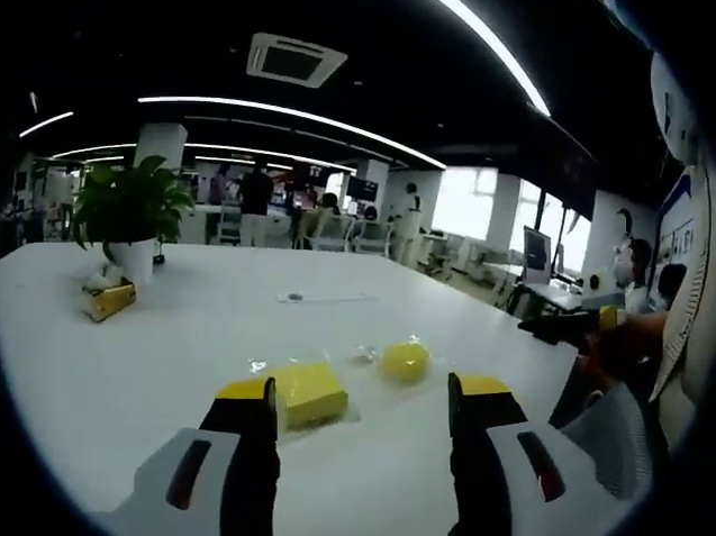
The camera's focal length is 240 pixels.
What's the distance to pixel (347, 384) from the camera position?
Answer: Approx. 0.328 m
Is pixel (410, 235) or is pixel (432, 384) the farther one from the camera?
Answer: Pixel (410, 235)
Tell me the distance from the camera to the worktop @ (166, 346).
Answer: Approx. 0.284 m
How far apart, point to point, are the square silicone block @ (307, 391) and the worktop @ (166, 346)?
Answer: Approx. 0.261 m
